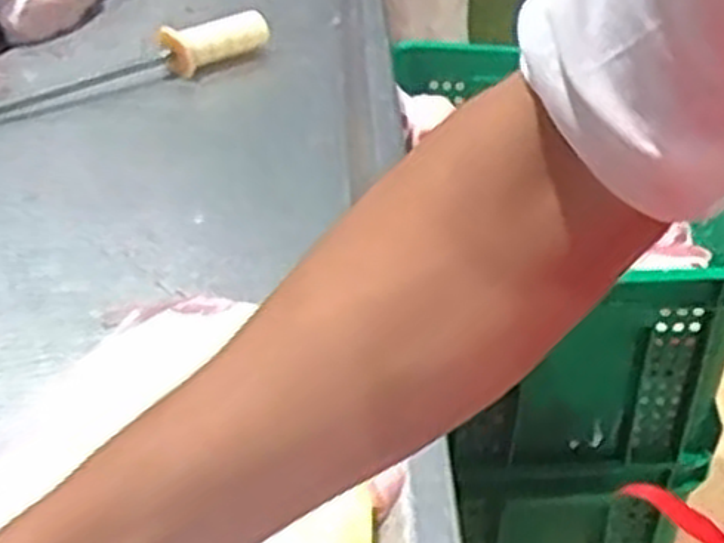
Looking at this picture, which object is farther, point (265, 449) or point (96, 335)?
point (96, 335)

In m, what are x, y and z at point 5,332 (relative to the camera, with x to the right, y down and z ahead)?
(-0.236, 0.042, 0.769)

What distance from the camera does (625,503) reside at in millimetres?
1157

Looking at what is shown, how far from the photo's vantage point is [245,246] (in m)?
0.856

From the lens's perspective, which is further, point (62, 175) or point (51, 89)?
point (51, 89)

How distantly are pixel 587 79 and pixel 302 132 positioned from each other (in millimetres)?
706

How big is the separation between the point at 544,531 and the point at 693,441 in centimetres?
24.5

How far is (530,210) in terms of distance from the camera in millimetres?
348

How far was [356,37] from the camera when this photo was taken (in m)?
1.194

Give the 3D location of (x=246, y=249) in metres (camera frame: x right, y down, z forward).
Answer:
(-0.086, -0.017, 0.852)

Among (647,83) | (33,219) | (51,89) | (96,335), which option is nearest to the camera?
(647,83)

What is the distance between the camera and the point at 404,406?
1.155ft

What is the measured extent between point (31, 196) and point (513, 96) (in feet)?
2.107

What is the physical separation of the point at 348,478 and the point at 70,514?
0.088 meters

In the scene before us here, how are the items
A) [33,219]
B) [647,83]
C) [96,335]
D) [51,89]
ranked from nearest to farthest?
1. [647,83]
2. [96,335]
3. [33,219]
4. [51,89]

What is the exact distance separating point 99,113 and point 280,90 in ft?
0.554

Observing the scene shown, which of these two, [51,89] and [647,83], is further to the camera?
[51,89]

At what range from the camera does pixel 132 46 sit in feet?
3.805

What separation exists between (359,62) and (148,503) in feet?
2.742

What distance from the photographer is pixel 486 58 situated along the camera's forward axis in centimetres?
139.5

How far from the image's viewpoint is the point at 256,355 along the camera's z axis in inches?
14.00

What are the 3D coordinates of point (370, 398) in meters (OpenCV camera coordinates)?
(0.003, 0.041, 0.350)

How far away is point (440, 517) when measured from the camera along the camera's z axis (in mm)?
574
